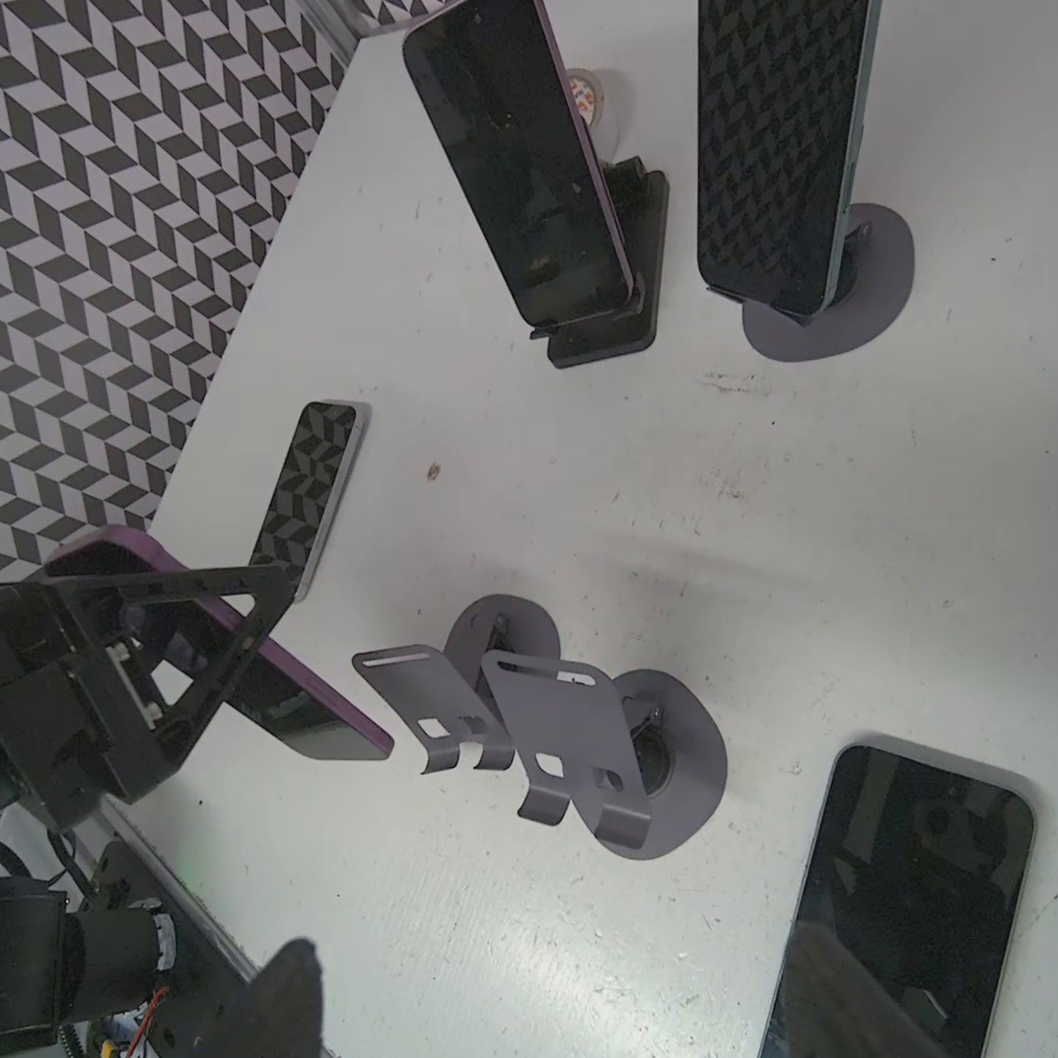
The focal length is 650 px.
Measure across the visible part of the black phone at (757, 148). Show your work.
Actual size ≈ 6.4 cm
Edges: (699, 147), (857, 150)
Apparent size = √((857 - 699)² + (150 - 147)²) = 158 px
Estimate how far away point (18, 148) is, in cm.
52.2
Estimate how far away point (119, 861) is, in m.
0.498
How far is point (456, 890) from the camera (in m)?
0.362
